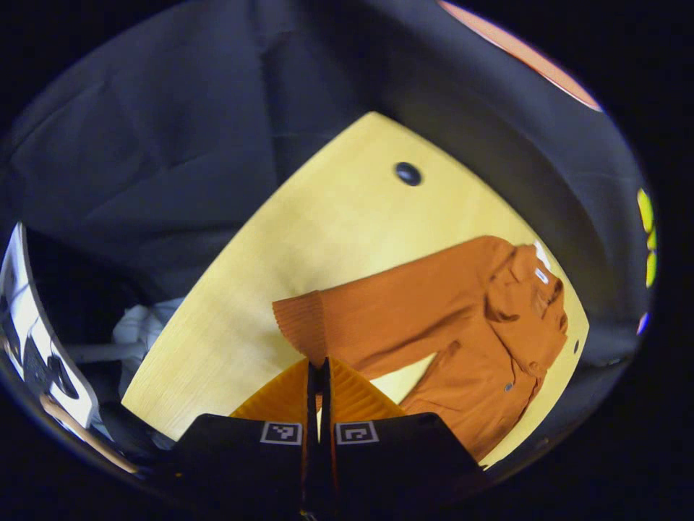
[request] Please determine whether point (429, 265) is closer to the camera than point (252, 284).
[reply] Nope.
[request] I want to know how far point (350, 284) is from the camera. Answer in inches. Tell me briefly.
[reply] The z-distance from the camera to point (350, 284) is 10.8 inches.
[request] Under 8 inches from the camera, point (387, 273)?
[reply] Nope.
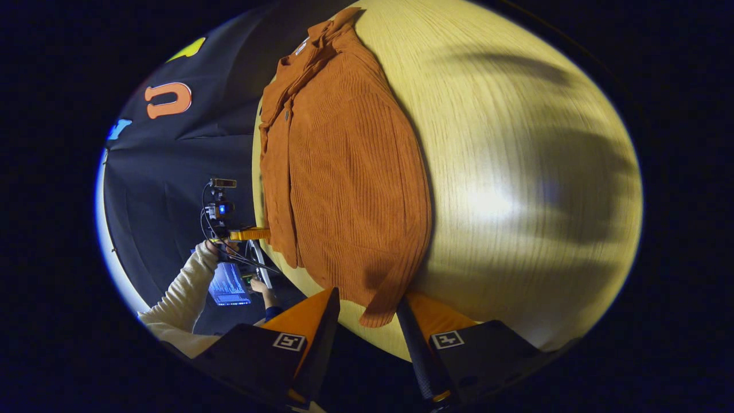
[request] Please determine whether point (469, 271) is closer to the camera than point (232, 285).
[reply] Yep.
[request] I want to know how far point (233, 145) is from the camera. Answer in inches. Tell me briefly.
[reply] The z-distance from the camera to point (233, 145) is 31.4 inches.
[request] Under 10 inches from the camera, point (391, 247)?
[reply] Yep.
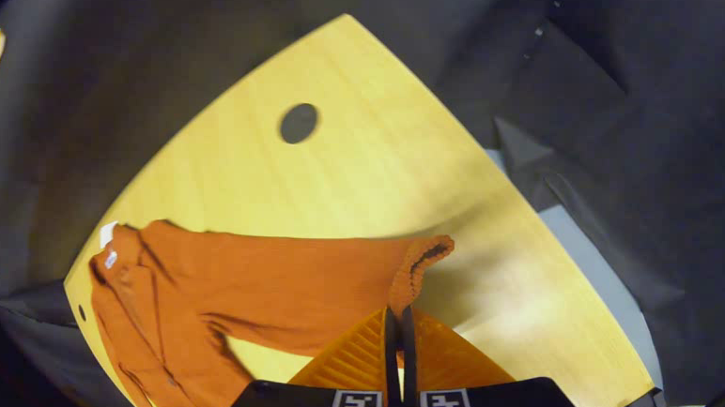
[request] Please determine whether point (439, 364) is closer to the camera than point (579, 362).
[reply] Yep.
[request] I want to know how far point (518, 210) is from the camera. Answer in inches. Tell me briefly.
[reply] The z-distance from the camera to point (518, 210) is 9.1 inches.
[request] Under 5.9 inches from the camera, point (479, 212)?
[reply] Nope.
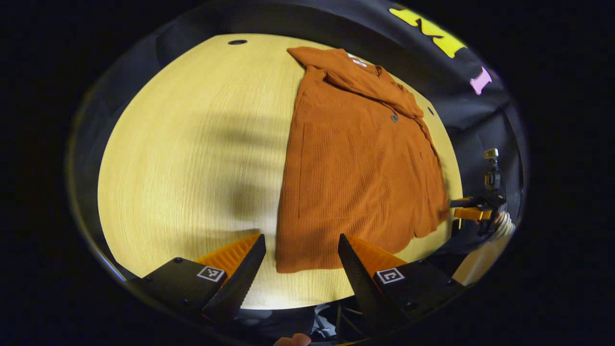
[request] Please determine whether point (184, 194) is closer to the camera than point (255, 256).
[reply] Nope.
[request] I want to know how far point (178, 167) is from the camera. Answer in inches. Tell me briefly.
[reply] The z-distance from the camera to point (178, 167) is 5.1 inches.
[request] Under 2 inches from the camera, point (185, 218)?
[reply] Nope.
